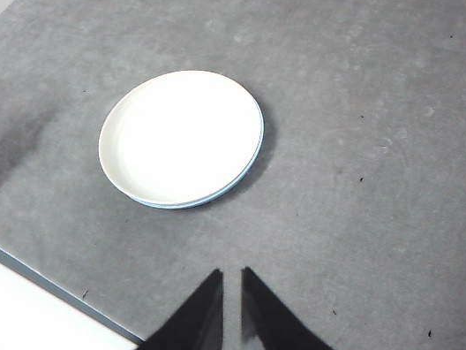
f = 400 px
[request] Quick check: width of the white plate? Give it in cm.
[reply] 19.4
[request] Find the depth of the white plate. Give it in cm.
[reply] 50.8
